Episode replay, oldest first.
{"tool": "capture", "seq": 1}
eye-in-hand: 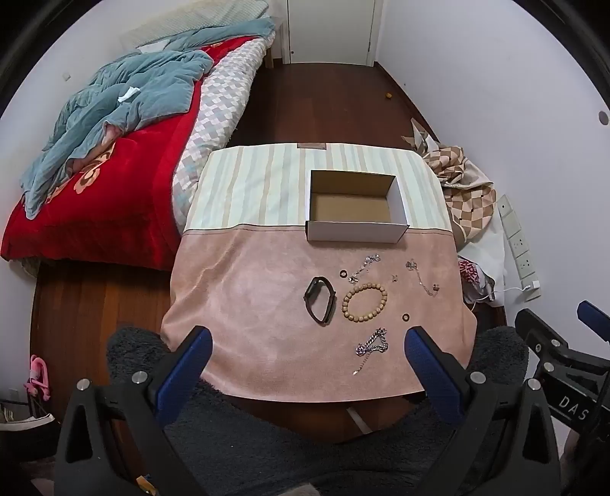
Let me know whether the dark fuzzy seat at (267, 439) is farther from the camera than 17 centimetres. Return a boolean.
true
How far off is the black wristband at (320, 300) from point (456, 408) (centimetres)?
approx 33 centimetres
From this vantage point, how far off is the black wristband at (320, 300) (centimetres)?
Maybe 39 centimetres.
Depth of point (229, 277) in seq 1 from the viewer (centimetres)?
I'd estimate 40 centimetres.
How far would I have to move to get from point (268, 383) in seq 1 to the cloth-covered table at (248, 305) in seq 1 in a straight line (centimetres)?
About 13 centimetres.
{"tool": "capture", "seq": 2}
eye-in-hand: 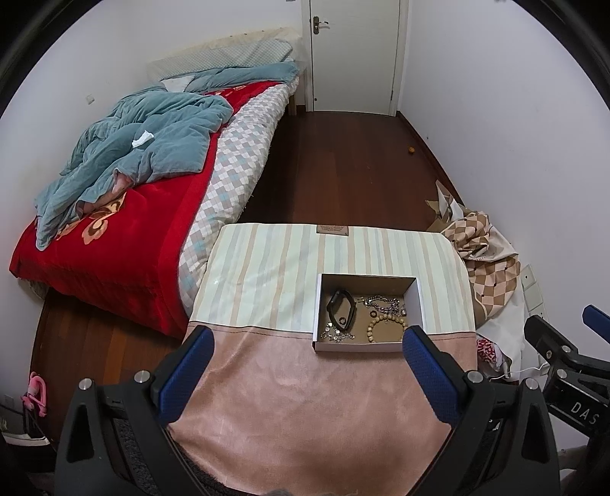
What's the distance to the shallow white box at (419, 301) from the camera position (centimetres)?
It's 35 centimetres away.
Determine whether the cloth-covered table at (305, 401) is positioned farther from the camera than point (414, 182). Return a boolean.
false
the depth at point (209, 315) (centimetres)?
The camera is 42 centimetres from point (209, 315).
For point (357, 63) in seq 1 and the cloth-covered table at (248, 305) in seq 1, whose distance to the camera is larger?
Farther: point (357, 63) in seq 1
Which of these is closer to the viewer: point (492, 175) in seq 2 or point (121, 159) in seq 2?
Should be point (121, 159) in seq 2.
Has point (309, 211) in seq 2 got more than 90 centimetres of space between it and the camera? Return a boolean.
true
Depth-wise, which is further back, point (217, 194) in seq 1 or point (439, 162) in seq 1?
Point (439, 162) in seq 1, it's more distant.
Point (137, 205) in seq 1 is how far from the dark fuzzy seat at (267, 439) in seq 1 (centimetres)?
It comes to 56 centimetres.
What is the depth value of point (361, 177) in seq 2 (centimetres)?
The depth is 135 centimetres.
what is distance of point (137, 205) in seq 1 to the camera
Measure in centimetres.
About 45 centimetres from the camera.
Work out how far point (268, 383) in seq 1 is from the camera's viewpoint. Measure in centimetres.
Point (268, 383) in seq 1 sits about 33 centimetres away.
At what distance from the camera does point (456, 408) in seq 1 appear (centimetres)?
Estimated at 6 centimetres.
